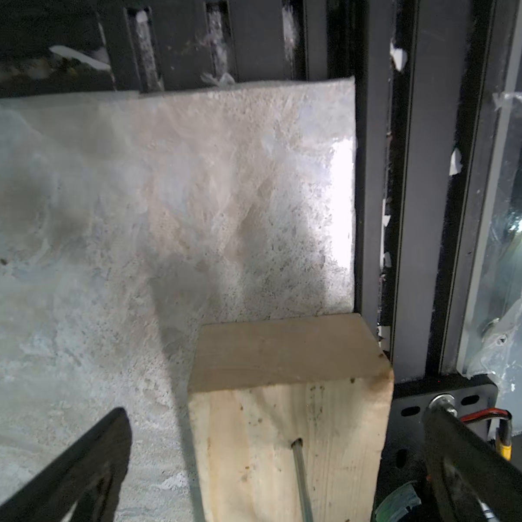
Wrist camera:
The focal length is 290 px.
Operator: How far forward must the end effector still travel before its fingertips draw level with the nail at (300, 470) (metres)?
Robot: Around 0.010 m to go.
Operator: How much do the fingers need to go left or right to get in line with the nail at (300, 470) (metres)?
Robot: That's 0.011 m right.
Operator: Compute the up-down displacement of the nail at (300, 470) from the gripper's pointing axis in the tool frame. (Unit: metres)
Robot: Jog 0.040 m down.
